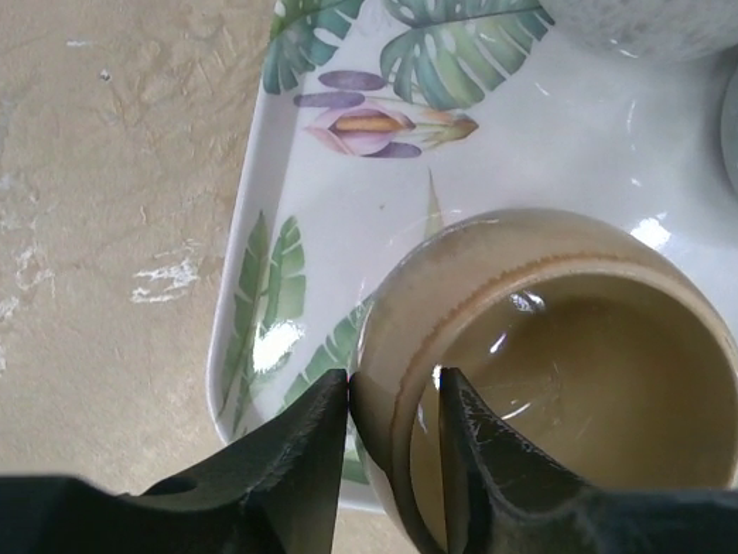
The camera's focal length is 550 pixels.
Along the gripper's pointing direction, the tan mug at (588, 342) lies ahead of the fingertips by 3 centimetres.
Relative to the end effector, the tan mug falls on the right.
